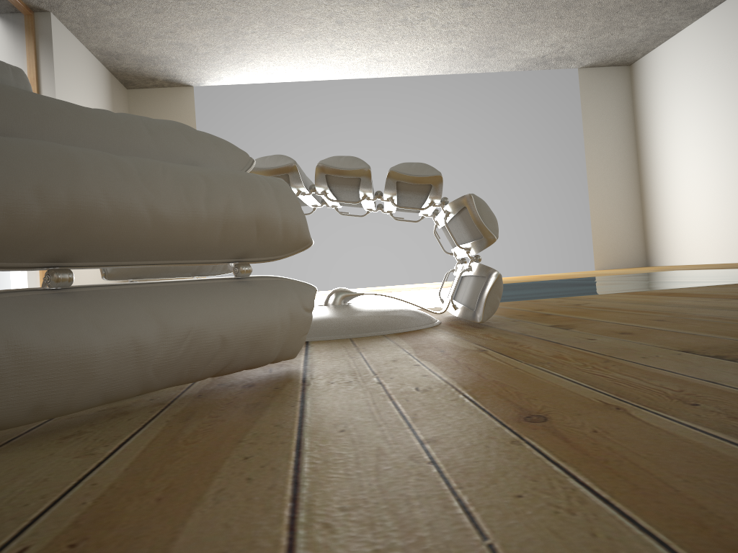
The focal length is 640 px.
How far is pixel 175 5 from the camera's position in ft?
17.1

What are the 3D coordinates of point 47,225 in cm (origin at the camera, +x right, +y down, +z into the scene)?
(-31, -3, 61)

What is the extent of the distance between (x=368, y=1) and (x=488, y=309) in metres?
4.59

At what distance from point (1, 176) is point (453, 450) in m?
0.47

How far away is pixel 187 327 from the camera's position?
75cm

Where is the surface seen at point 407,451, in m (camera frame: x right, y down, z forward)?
(0.03, 0.15, 0.48)

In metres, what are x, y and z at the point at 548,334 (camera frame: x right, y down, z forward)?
(0.34, 0.15, 1.20)

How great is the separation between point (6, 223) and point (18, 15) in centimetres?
524

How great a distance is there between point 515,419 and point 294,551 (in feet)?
0.95

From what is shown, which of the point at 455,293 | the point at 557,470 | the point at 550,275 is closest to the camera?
the point at 557,470

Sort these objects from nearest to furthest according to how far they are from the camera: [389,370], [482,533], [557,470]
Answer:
1. [482,533]
2. [557,470]
3. [389,370]

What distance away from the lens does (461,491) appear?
387 mm

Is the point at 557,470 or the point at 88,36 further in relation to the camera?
the point at 88,36

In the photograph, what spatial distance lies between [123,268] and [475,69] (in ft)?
21.7

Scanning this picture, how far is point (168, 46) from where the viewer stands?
606cm

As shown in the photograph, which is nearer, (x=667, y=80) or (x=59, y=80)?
(x=59, y=80)

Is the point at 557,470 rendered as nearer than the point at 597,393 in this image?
Yes

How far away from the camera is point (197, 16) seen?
544 centimetres

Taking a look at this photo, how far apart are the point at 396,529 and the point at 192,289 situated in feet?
1.76

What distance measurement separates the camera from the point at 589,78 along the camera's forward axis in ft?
25.3

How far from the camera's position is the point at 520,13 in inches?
232

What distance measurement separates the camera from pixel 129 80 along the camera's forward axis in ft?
22.8

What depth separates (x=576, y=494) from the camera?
369 mm
